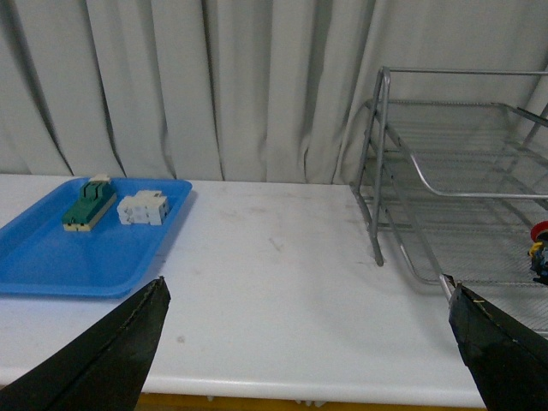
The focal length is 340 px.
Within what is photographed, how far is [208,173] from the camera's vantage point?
0.74 m

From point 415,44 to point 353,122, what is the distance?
0.541 feet

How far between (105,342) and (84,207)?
1.947 feet

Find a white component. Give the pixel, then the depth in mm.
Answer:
(143, 209), 577 mm

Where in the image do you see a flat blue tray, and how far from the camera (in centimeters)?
(50, 257), 52.3 centimeters

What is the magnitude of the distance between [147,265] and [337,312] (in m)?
0.26

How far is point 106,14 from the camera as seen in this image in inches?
22.10

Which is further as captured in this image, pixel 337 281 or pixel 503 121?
pixel 503 121

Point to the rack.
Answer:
[412,163]

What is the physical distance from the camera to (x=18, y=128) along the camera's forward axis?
2.247 ft

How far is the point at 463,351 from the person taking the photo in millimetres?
92

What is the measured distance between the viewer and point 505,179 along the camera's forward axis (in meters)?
0.71

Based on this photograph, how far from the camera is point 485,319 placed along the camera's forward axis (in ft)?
0.27

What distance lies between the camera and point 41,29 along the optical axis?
1.892 feet

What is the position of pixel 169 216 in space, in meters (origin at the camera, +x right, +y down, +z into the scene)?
(-0.178, 0.010, 0.585)

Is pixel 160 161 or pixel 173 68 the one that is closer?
pixel 173 68

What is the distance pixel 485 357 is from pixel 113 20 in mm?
681

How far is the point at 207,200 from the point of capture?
2.236 ft

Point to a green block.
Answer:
[89, 205]

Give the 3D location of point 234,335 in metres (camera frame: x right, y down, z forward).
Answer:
(-0.047, 0.148, 0.404)

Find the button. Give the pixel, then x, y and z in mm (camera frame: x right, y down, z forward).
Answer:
[539,248], at (291, 42, 370)

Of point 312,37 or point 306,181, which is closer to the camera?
point 312,37
